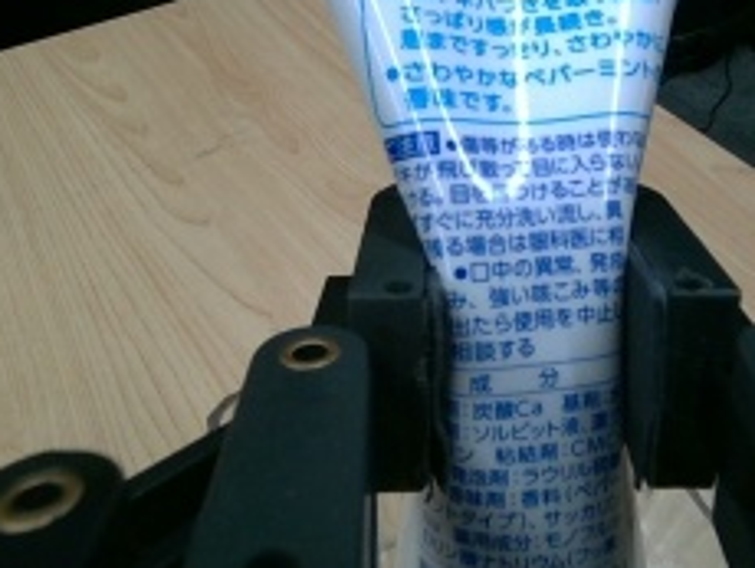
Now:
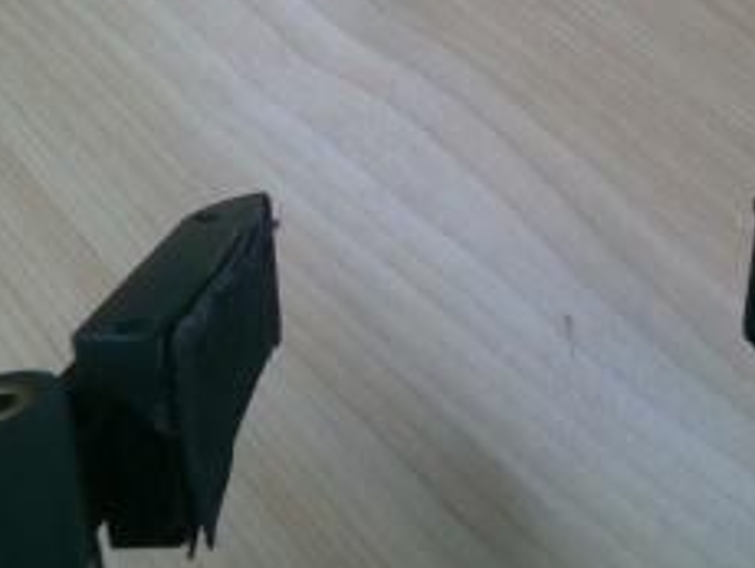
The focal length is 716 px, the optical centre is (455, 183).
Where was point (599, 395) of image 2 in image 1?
out of view
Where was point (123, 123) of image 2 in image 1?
out of view
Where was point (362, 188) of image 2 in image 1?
out of view
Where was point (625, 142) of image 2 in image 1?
out of view
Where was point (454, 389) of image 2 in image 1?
out of view
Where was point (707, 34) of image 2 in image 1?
out of view
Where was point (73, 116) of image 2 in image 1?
out of view
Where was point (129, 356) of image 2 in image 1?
on the gripper
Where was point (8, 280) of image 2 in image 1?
out of view
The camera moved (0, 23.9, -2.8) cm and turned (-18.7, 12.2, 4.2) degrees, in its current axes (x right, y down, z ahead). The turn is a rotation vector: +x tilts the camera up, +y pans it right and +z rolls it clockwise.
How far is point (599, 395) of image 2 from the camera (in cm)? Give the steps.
In image 1: out of view, so can't triangulate
Depth by eye ≈ 15.8 cm
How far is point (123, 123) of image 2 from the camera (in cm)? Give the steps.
In image 1: out of view, so can't triangulate
Depth by eye ≈ 17.2 cm
